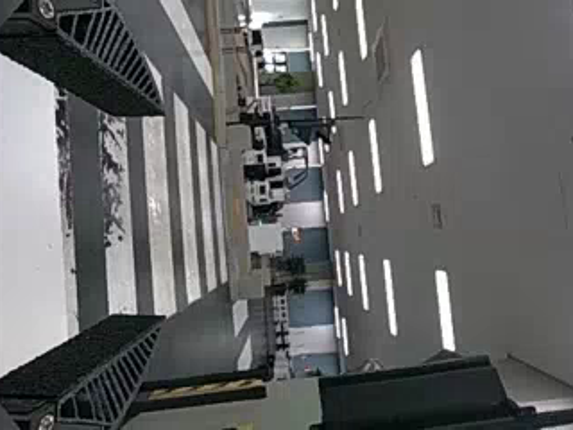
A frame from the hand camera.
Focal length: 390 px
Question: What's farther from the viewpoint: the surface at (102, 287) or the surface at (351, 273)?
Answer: the surface at (351, 273)

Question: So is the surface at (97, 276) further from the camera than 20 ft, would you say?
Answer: nope

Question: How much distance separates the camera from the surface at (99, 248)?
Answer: 7.5 ft

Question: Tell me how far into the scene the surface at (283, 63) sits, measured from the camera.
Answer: 43.0 ft

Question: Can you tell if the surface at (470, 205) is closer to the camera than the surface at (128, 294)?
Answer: nope

